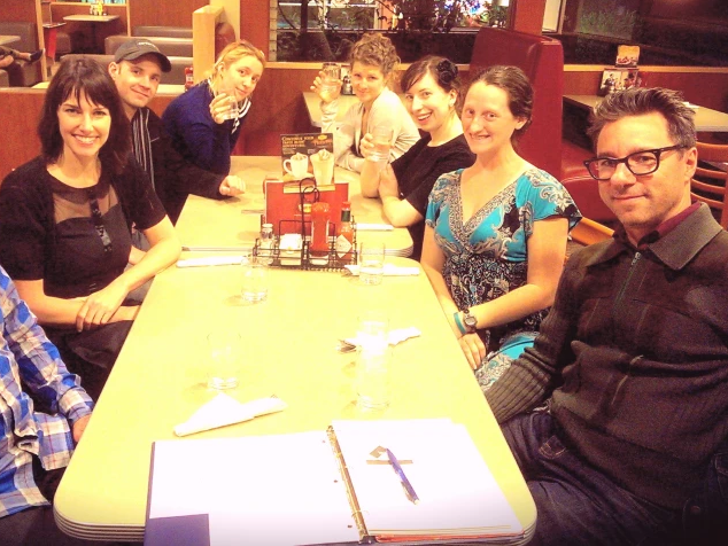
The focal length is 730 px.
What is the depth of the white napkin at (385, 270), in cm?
212.7
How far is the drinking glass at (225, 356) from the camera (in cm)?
150.5
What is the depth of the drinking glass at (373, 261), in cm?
211.9
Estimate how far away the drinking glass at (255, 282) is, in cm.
195.0
